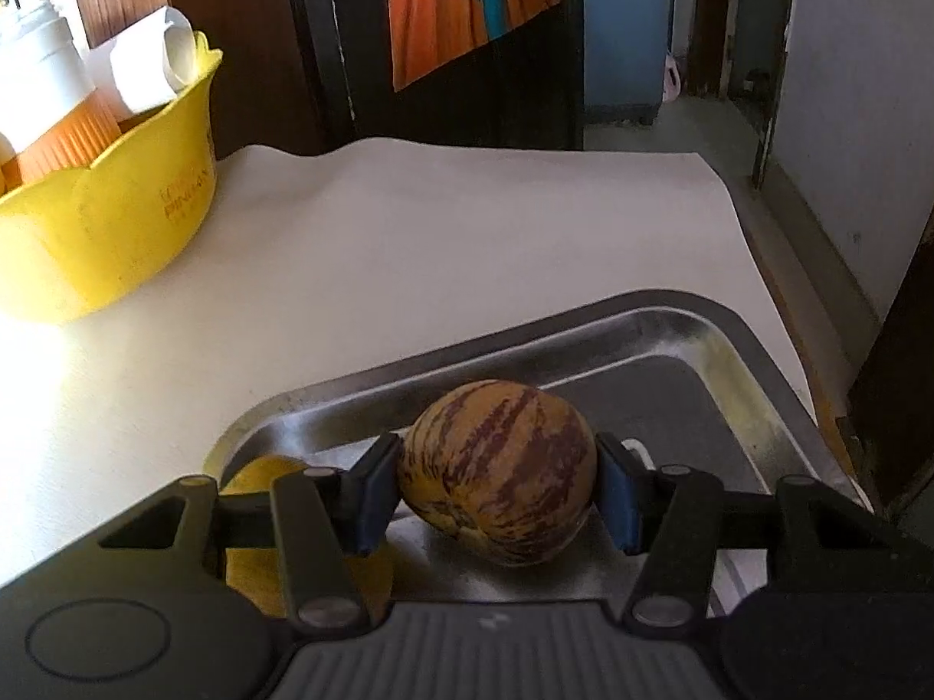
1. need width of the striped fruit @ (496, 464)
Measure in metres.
0.046 m
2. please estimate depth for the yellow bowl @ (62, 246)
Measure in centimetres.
20.5 cm
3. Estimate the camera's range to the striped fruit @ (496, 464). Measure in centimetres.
12.0 cm
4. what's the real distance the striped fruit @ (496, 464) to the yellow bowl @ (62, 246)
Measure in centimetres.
22.6 cm
